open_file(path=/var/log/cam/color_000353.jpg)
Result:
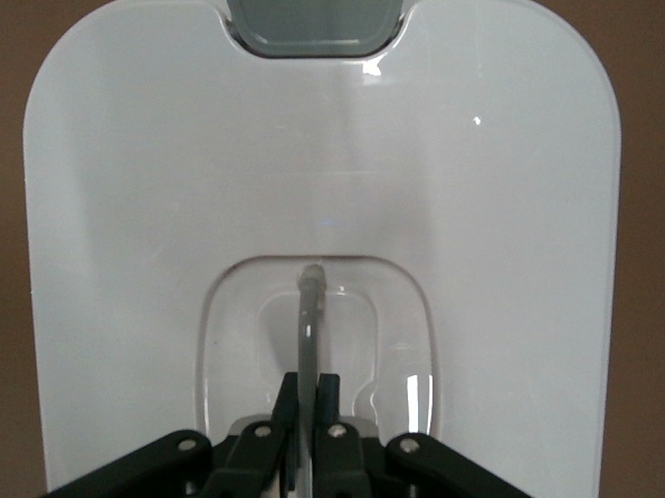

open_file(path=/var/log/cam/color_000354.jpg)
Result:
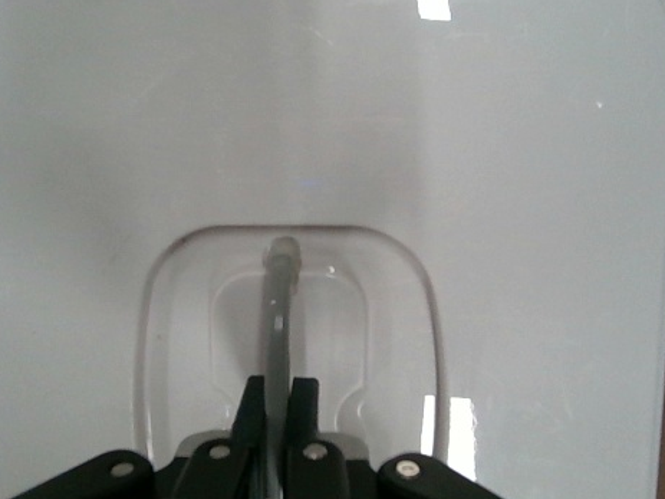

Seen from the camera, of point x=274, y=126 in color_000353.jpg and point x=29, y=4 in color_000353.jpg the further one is point x=29, y=4 in color_000353.jpg.
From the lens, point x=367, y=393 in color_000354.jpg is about 170 millimetres away.
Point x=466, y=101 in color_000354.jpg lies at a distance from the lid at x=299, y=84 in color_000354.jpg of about 47 millimetres.
